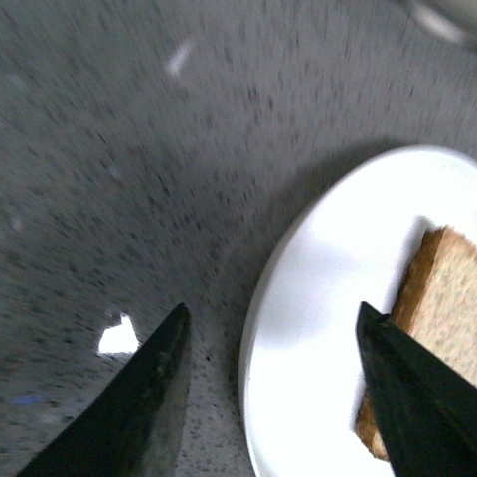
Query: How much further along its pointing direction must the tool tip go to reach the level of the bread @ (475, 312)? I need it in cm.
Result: In the pointing direction, the distance still to close between the jaws and the bread @ (475, 312) is 6.2 cm.
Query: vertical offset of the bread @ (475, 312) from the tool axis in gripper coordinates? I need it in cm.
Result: For the arm to point straight at the bread @ (475, 312), its up/down shift in gripper coordinates is 5.1 cm down.
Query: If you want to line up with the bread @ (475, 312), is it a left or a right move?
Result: The lateral correction needed for the bread @ (475, 312) is to the right.
